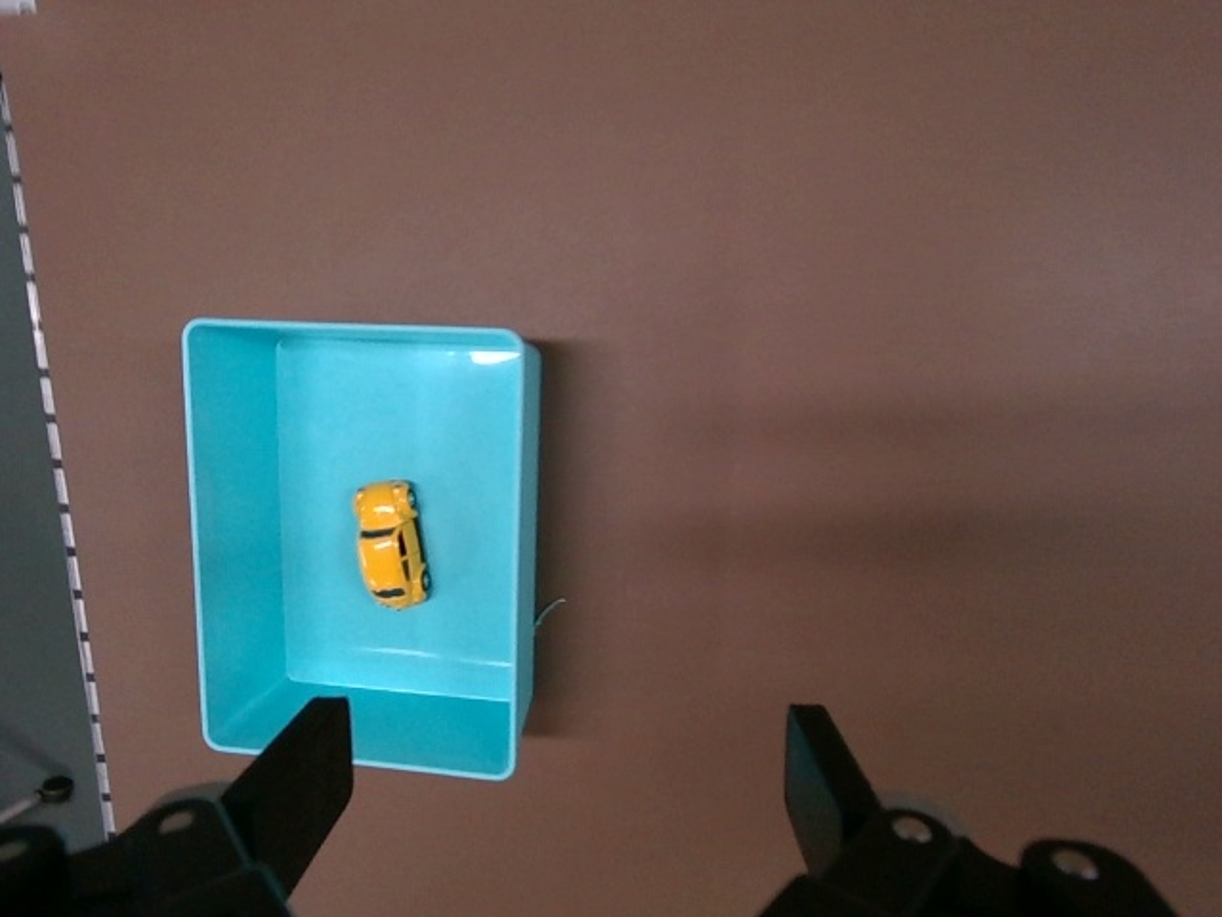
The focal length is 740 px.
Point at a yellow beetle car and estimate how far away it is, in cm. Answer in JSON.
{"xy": [396, 577], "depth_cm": 59.8}
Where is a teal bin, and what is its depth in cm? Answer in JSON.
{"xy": [302, 411], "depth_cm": 62.1}
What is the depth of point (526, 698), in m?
0.59
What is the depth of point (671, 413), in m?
0.59
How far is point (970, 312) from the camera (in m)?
0.56
